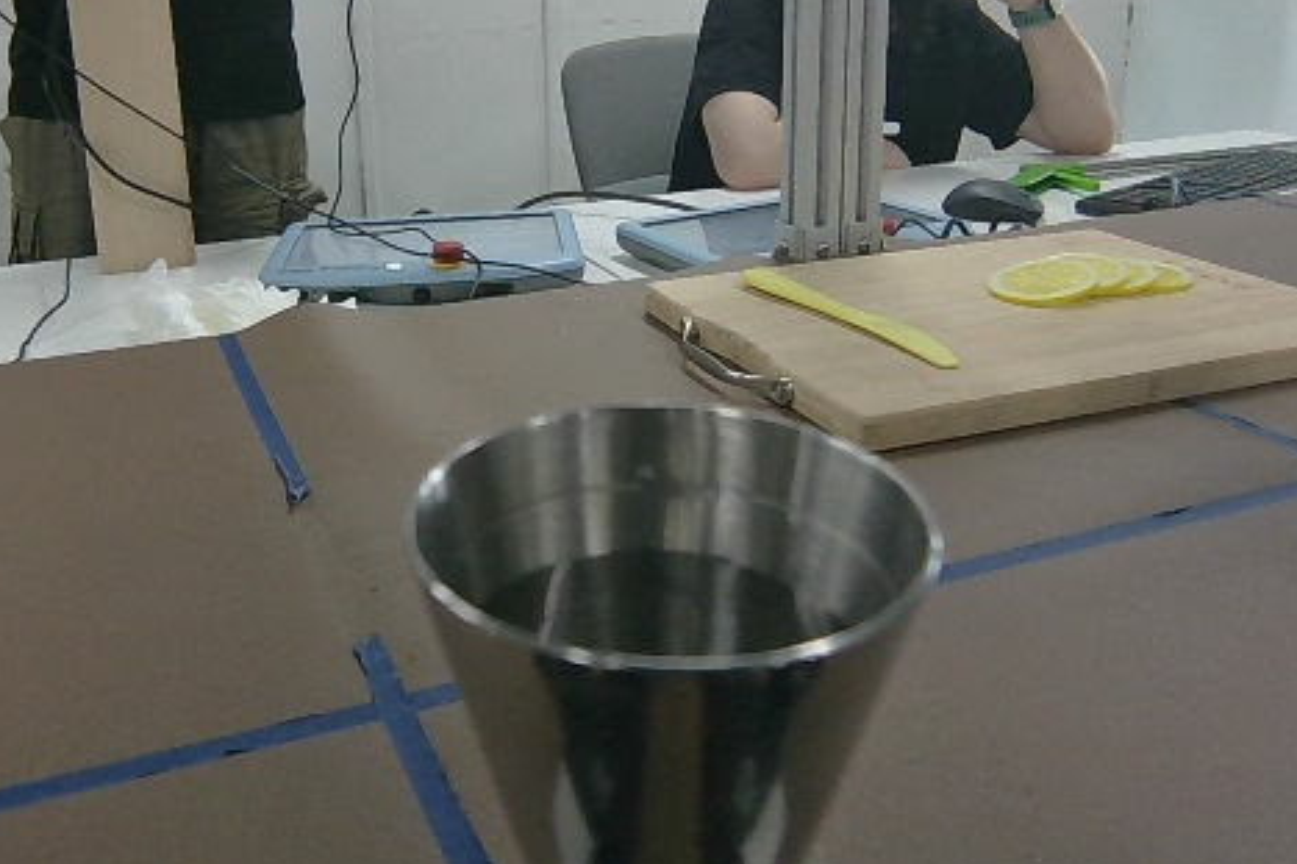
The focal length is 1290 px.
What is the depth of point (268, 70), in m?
1.71
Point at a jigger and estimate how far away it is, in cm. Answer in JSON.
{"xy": [679, 784], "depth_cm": 18.1}
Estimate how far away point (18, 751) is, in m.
0.37
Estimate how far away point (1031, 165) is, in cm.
160.3
